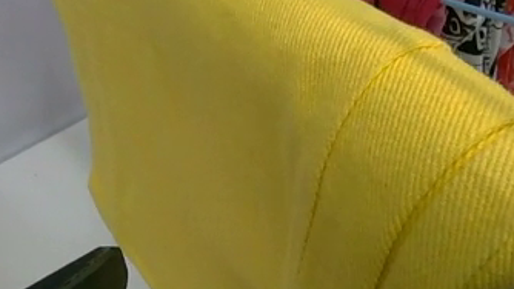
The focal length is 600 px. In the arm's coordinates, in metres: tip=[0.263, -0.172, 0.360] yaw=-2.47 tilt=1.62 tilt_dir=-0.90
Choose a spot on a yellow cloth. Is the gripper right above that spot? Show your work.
Yellow cloth: at (323, 191)
Where the gripper would land: (280, 268)
Error right in the picture: about 0.011 m
Error up in the picture: about 0.003 m
Picture right, in the arm's axes = (cos(yaw), sin(yaw)) = (cos(-2.47), sin(-2.47)) = (-0.783, -0.622)
Picture up, in the arm's axes = (-sin(yaw), cos(yaw)) = (0.622, -0.783)
Move = error right * picture right + error up * picture up = 0.011 * (-0.783, -0.622) + 0.003 * (0.622, -0.783) = (-0.007, -0.009) m
Goal = tip + move = (0.263, -0.172) + (-0.007, -0.009) = (0.256, -0.181) m
Distance to move = sqrt((-0.007)^2 + (-0.009)^2) = 0.011 m
Lined up (within 0.02 m)? 0.011 < 0.02, so yes
